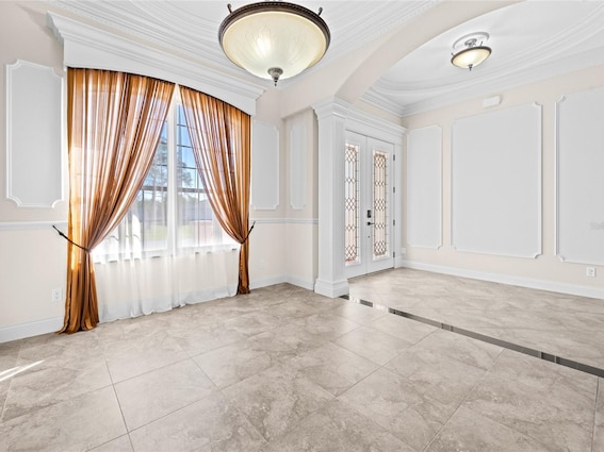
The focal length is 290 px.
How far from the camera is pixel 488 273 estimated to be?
514 cm

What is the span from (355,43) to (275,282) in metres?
3.54

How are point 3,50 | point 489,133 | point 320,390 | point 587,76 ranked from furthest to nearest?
point 489,133
point 587,76
point 3,50
point 320,390

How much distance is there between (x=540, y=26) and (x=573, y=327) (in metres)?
3.57

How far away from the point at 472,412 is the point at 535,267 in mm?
3972

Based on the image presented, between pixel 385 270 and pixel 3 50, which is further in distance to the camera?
pixel 385 270

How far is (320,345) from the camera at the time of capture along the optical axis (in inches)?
102

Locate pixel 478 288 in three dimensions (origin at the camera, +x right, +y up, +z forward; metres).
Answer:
(2.73, -0.98, 4.59)

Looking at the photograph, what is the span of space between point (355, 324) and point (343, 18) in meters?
3.38

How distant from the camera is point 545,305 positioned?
3798 millimetres

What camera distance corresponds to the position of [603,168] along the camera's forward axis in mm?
4098

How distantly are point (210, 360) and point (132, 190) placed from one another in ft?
6.64

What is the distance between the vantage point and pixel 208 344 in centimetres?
256

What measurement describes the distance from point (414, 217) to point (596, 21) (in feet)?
11.7

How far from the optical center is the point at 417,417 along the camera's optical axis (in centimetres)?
170

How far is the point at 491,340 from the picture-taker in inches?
108

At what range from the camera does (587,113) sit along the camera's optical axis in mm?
4212

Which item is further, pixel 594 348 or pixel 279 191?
pixel 279 191

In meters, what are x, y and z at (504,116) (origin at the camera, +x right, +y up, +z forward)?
(3.34, 1.82, 4.92)

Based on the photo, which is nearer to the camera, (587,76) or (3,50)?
(3,50)

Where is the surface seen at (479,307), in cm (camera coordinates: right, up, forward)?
(220, -102, 367)

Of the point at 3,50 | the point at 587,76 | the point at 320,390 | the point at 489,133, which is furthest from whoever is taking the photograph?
the point at 489,133

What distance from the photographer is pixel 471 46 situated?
3956mm
